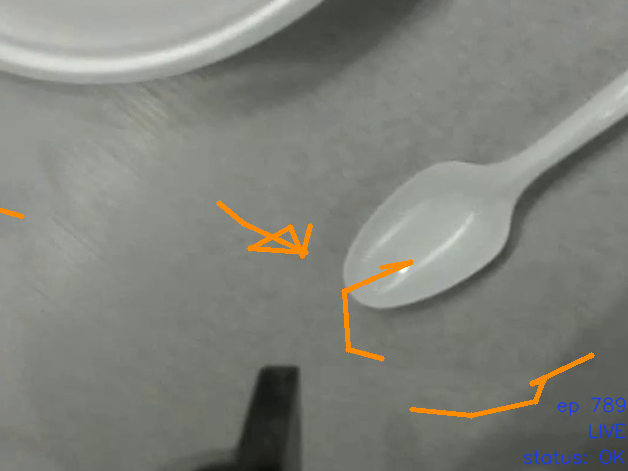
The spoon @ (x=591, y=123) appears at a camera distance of 21 cm.
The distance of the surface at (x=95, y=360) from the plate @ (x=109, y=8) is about 12 cm.
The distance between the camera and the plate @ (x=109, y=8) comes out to 23 cm.
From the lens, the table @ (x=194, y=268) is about 27 cm away.
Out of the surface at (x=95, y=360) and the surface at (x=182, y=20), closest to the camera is the surface at (x=182, y=20).
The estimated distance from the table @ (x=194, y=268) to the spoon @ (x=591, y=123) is 12 cm.
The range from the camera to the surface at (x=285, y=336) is 26 cm.
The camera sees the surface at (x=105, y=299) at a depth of 28 cm.
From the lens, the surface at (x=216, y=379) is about 27 cm away.
